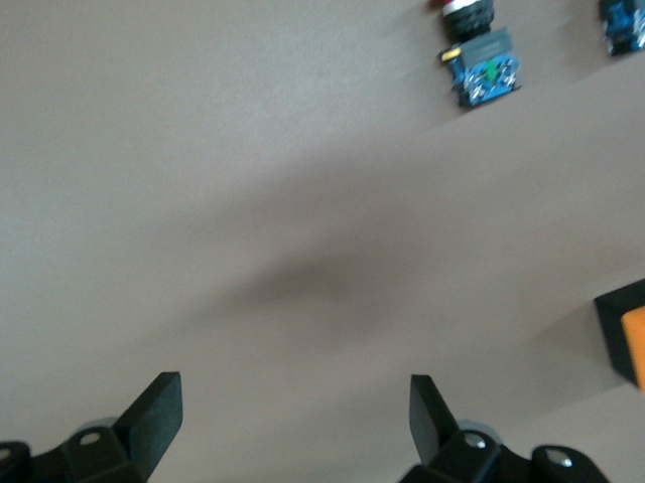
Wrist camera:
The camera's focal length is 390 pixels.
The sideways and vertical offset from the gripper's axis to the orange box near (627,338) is 24.5 centimeters to the right and 3.0 centimeters down.
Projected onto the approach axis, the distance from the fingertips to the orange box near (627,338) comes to 12.9 centimeters.
